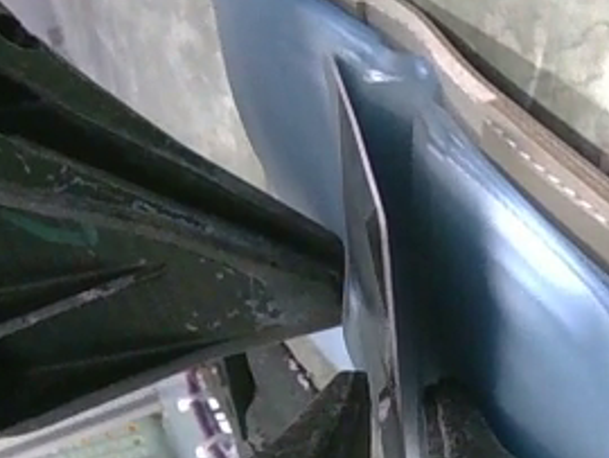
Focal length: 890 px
Compute the depth of the surface at (50, 159) in camera coordinates. Measure in mm. No need to be exact.

The z-distance from the camera to the surface at (50, 159) is 166 mm.

The surface at (260, 373) and the surface at (393, 382): which one is nearer to the camera?

In the comparison between the surface at (260, 373) and the surface at (393, 382), the closer to the camera is the surface at (393, 382).

How far back from the lens is the surface at (436, 274)? Measure in mm. No need to be exact.

The distance from the camera to the surface at (436, 274) is 138 mm.

What distance is the surface at (468, 262) from the camera at? Measure in mm. No need to be exact.

The camera sees the surface at (468, 262) at a depth of 126 mm.

What distance separates the surface at (506, 143) from the surface at (50, 159)? Measure in mm. No need to be exact.

Taking depth into account, the surface at (506, 143) and the surface at (50, 159) are 88 mm apart.

